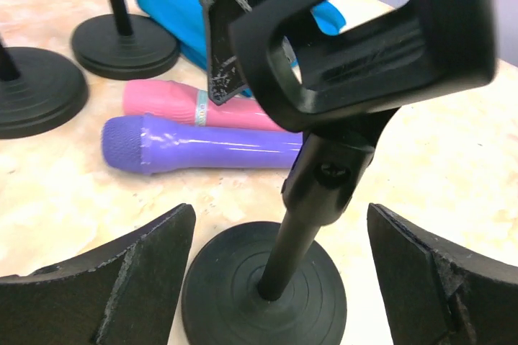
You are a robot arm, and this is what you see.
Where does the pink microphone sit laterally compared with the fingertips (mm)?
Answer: left: 91 millimeters
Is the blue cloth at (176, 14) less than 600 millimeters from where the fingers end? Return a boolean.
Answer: true
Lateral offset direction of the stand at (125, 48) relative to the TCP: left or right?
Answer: left
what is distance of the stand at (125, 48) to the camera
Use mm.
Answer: about 331 millimeters
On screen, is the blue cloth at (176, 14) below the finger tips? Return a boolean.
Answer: false
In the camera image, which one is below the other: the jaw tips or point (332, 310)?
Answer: point (332, 310)
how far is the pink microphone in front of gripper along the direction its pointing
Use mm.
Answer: about 138 millimeters
